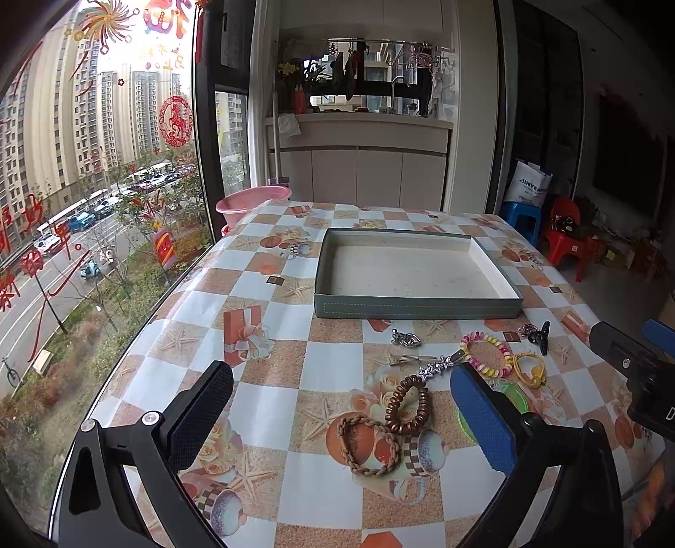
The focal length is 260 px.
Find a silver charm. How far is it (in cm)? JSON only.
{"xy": [406, 338], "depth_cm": 29.0}
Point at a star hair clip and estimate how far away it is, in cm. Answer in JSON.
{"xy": [436, 366], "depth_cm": 25.1}
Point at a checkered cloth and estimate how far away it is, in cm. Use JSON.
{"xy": [328, 362], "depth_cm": 26.8}
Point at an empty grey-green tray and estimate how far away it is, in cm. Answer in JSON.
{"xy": [415, 307], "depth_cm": 31.0}
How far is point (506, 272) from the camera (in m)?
0.424
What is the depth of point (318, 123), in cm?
135.4
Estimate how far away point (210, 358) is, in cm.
25.5
